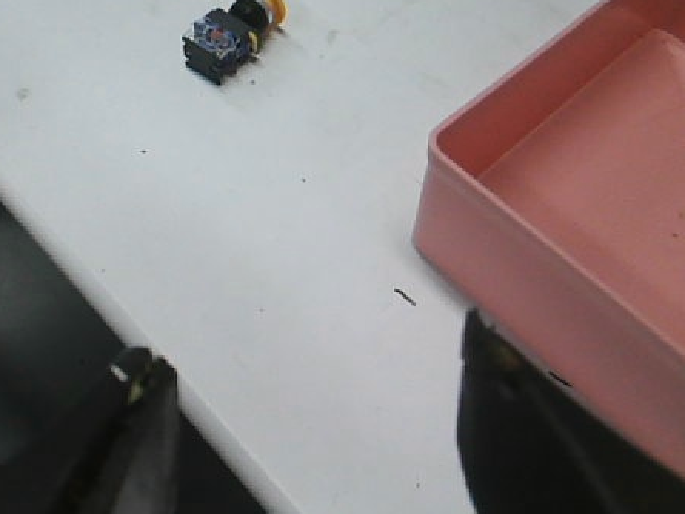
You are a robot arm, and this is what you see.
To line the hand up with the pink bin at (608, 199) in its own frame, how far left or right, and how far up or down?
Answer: Move 19.8 centimetres right and 11.0 centimetres down.
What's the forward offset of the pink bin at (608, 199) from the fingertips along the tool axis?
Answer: That'd be 37.0 centimetres.
